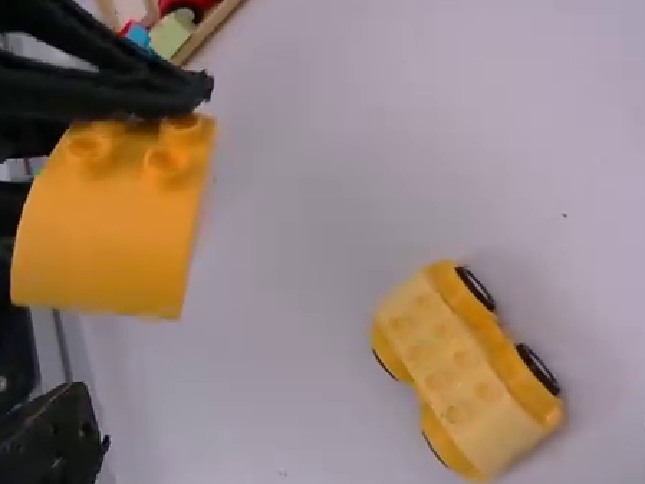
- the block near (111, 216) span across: 34 mm
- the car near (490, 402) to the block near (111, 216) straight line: 179 mm
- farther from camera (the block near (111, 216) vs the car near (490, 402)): The car
